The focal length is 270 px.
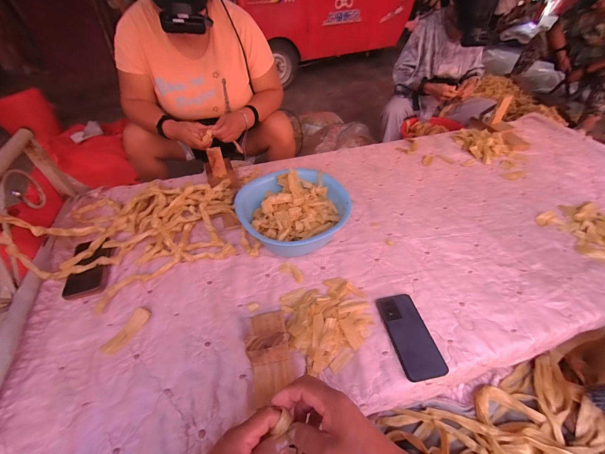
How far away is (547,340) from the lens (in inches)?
21.81

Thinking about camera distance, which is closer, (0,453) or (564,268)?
(0,453)

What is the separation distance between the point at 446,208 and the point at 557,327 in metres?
0.37

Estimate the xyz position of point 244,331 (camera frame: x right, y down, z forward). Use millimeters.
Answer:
(-116, 209, 542)

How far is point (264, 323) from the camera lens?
21.14 inches

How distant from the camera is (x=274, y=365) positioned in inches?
18.89

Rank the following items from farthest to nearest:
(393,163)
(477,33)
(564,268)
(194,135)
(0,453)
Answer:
1. (477,33)
2. (393,163)
3. (194,135)
4. (564,268)
5. (0,453)

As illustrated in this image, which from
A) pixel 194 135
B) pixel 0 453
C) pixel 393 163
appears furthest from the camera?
pixel 393 163

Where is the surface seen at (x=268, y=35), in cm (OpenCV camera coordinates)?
(-25.9, -145.0, 205.7)

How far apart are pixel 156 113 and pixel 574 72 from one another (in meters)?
2.65

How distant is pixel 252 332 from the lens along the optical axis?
0.53 m

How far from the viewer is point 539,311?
0.57 meters

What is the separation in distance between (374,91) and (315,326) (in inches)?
89.20

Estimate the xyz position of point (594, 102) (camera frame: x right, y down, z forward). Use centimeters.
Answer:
(184.4, -78.4, 171.9)

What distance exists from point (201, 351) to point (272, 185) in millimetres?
434

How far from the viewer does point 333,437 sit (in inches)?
11.18

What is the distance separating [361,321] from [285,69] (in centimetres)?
233.6

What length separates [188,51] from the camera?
2.711ft

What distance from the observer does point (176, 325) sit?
565 mm

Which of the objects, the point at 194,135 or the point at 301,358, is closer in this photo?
the point at 301,358

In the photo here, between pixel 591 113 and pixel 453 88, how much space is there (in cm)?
123.3

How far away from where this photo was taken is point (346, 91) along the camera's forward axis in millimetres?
2354

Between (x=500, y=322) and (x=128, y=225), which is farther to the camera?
(x=128, y=225)
